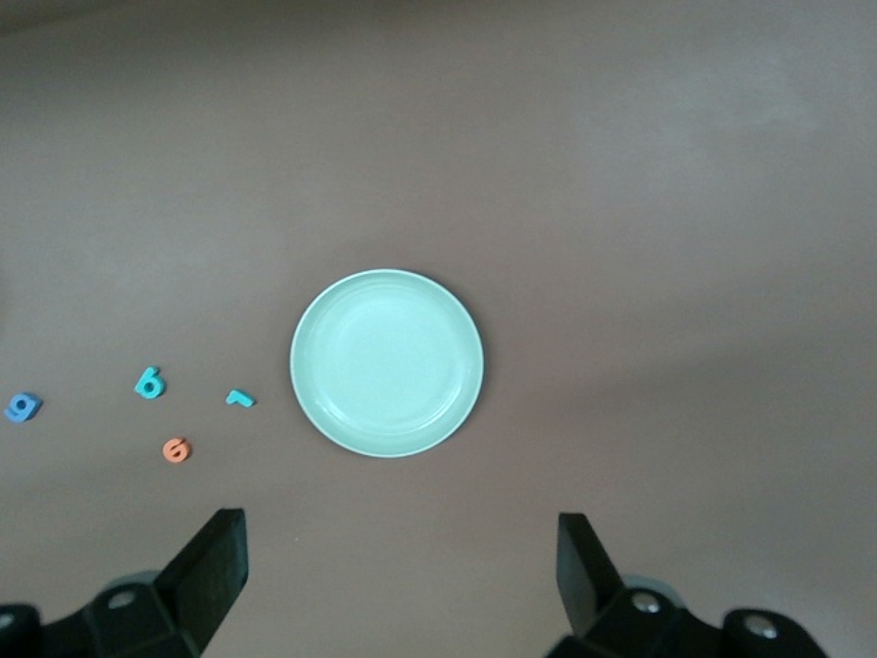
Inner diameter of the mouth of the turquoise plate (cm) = 18.5
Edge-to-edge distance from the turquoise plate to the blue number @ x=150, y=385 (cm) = 14.3
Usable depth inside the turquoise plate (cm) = 1.9
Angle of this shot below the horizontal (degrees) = 83
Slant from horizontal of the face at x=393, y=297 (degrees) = 8
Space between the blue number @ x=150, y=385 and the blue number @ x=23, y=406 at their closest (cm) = 10.7
